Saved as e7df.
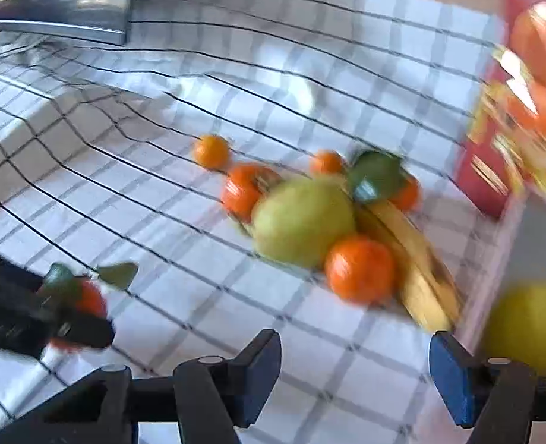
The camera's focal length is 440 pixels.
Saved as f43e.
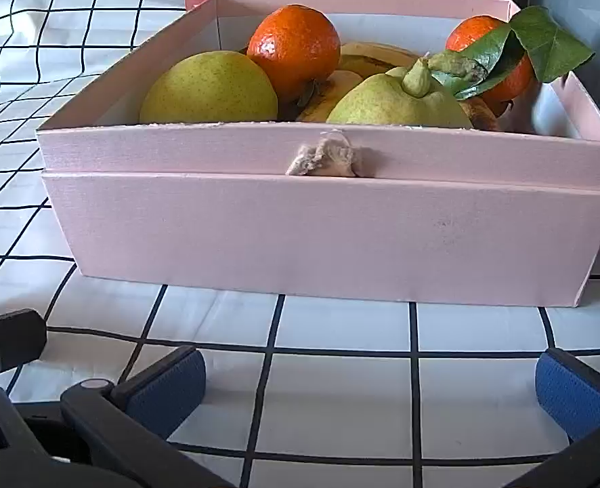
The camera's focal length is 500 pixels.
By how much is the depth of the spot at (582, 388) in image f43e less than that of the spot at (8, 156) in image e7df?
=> 11.6 inches
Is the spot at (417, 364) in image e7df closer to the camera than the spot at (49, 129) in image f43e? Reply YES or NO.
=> NO
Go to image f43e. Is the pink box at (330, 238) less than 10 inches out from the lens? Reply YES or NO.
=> YES
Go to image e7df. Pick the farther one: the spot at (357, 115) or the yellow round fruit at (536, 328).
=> the spot at (357, 115)
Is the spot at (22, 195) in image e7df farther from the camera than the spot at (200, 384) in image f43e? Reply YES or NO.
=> YES
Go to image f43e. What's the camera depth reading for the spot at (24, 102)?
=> 14.9 inches
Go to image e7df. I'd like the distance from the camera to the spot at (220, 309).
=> 11.0 inches
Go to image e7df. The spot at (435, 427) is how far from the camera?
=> 7.3 inches
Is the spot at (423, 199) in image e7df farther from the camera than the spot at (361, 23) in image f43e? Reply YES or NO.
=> YES
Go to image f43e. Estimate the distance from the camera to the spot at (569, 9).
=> 9.8 inches
